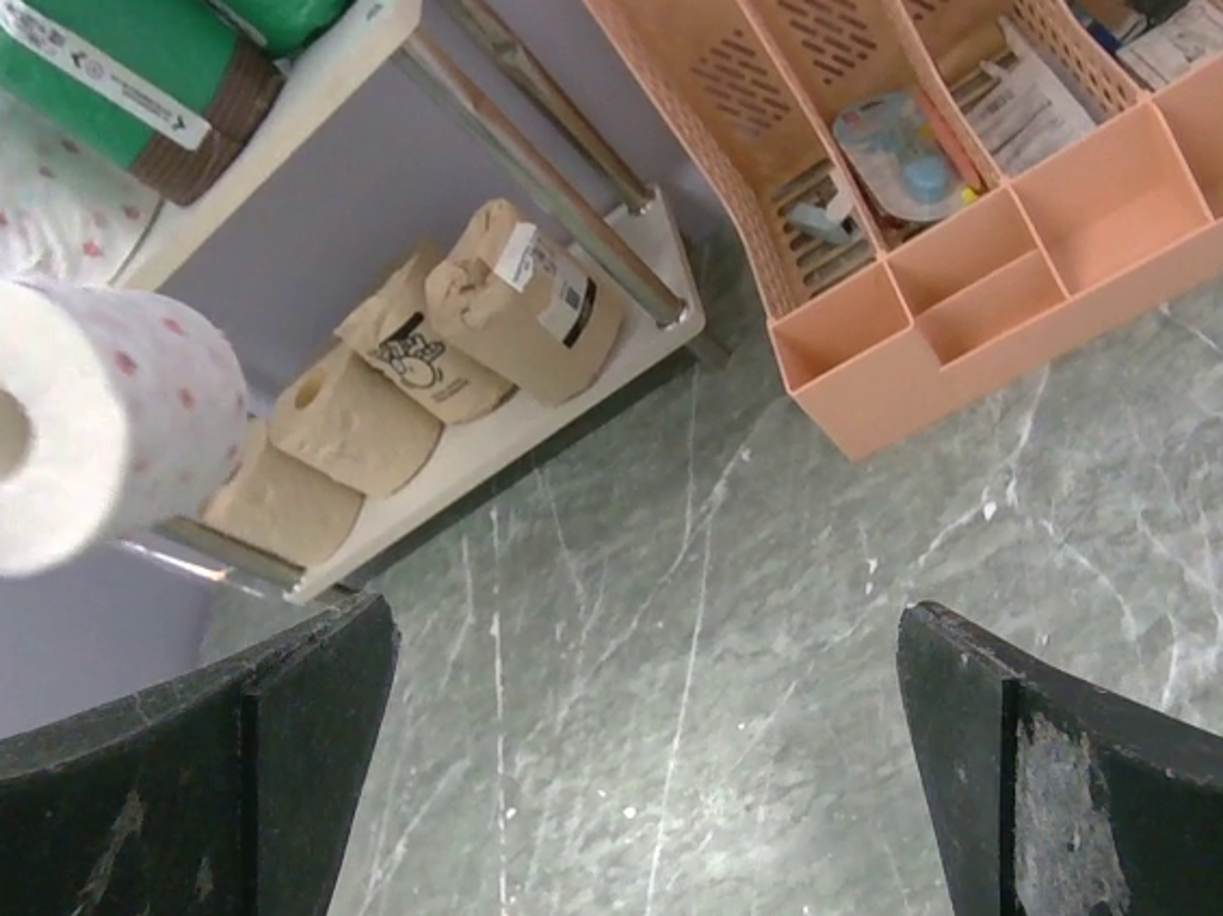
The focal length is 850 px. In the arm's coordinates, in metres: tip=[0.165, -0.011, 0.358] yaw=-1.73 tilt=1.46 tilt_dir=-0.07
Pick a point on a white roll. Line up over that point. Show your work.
White roll: at (107, 390)
Where the gripper would land: (1123, 870)
Gap right in the picture ≈ -0.226 m
Gap up in the picture ≈ 0.134 m
Picture right, in the arm's axes = (cos(yaw), sin(yaw)) = (cos(-1.73), sin(-1.73)) = (-0.159, -0.987)
Picture up, in the arm's axes = (-sin(yaw), cos(yaw)) = (0.987, -0.159)
Move = gap right × picture right + gap up × picture up = -0.226 × (-0.159, -0.987) + 0.134 × (0.987, -0.159) = (0.168, 0.202) m
New position = tip + move = (0.165, -0.011) + (0.168, 0.202) = (0.333, 0.191) m
Length of the move = √(0.168² + 0.202²) = 0.263 m
Lined up already (within 0.02 m)? 0.263 ≥ 0.02, so no
